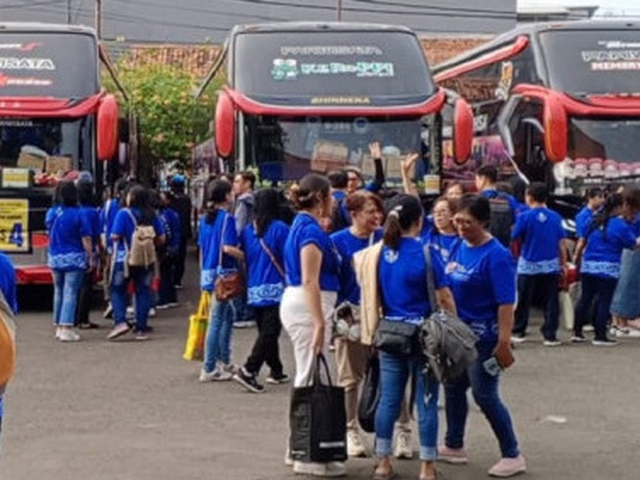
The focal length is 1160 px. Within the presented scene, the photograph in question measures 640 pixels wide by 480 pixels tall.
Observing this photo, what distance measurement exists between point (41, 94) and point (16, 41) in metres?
0.95

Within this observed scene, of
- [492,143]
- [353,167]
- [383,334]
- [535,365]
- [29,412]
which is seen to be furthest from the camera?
[492,143]

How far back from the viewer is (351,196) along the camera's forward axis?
7612 mm

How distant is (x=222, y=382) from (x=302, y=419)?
127 inches

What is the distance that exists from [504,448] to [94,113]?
8319 millimetres

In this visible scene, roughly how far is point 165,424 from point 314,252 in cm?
208

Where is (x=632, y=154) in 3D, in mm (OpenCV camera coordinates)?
(3705, -1026, 14216)

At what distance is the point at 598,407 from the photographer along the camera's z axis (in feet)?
29.6

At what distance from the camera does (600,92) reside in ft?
47.9

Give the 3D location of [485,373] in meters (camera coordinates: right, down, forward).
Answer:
(0.94, 0.76, 6.75)

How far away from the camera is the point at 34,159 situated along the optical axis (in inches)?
535

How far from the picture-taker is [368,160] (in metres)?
13.9

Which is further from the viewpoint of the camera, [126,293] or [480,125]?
[480,125]

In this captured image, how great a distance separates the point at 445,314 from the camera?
654cm

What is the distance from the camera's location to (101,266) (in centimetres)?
1379

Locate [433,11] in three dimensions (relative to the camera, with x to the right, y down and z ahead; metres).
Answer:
(4.90, -9.98, 51.10)

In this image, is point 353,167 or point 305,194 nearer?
point 305,194

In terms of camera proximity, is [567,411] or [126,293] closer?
[567,411]

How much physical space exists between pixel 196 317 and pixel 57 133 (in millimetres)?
4252

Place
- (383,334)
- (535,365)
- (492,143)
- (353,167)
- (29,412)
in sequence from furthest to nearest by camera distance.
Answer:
1. (492,143)
2. (353,167)
3. (535,365)
4. (29,412)
5. (383,334)

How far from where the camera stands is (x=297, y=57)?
48.0ft

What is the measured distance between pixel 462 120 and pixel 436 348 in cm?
789

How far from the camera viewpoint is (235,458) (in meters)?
7.20
